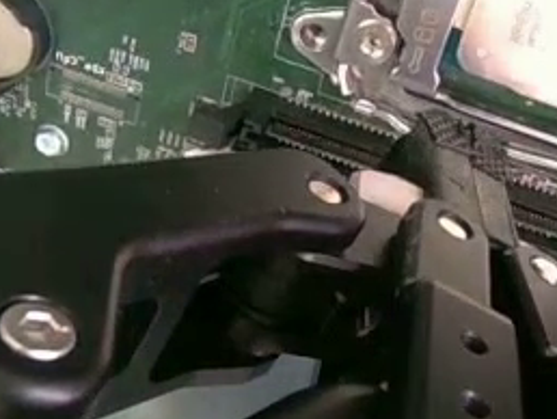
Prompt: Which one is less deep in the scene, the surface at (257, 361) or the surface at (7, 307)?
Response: The surface at (7, 307)

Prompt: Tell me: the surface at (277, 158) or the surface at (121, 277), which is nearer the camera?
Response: The surface at (121, 277)

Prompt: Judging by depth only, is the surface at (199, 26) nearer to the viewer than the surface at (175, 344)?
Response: No

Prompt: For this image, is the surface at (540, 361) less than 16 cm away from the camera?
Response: Yes

